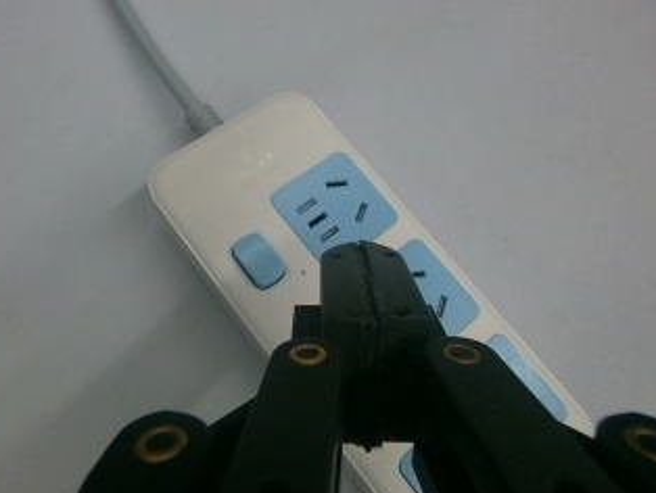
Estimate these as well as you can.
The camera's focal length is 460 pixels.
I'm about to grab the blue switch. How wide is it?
1.2 centimeters.

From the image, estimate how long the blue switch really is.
1.8 centimeters.

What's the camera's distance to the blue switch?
15.0 centimeters.

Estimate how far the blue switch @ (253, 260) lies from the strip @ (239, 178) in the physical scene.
3.1 centimeters.

